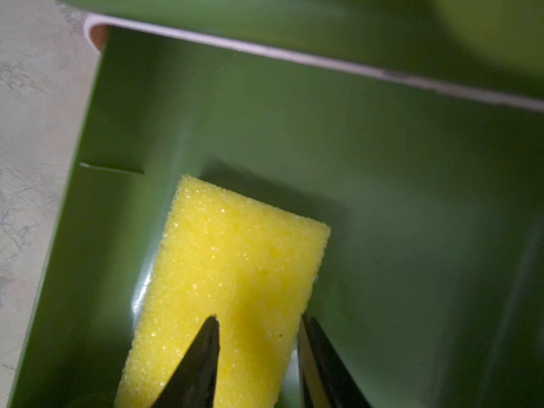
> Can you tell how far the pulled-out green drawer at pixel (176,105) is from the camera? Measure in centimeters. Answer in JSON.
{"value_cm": 12.5}
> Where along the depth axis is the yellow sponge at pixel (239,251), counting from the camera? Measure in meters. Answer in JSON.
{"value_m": 0.111}
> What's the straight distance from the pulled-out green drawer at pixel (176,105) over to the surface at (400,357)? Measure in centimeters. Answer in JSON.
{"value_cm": 15.1}
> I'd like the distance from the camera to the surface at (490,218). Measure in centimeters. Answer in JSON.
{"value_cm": 11.3}
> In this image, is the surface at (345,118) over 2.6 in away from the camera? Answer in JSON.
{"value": true}
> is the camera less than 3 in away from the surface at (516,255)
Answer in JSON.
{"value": false}
